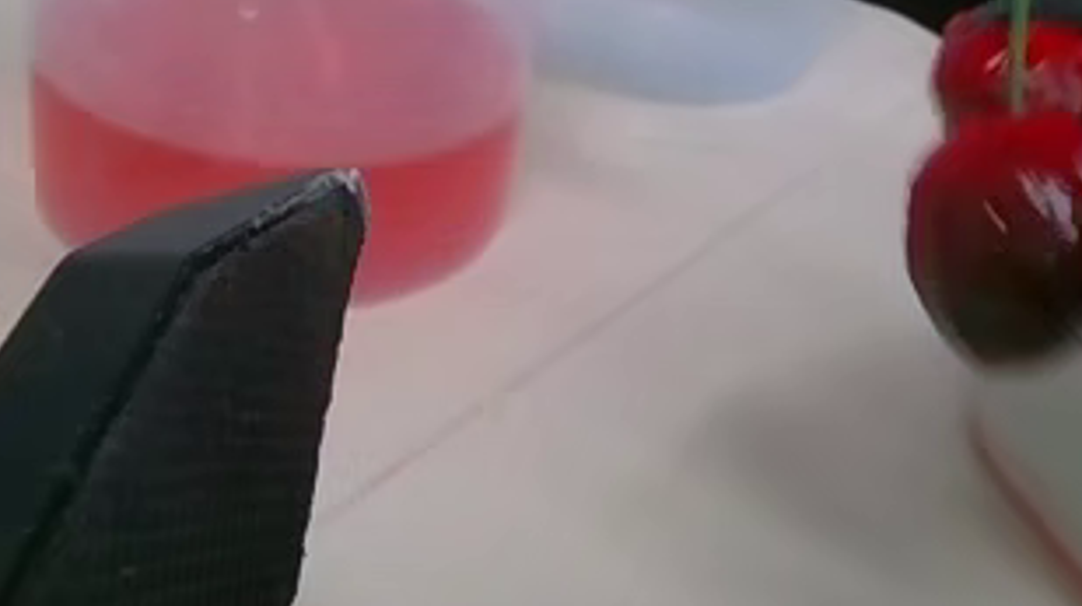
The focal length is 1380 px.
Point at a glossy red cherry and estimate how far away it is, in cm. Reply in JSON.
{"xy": [1013, 236], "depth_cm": 15.5}
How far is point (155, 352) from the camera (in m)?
0.07
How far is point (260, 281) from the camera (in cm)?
7.9
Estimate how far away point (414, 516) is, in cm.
36.6
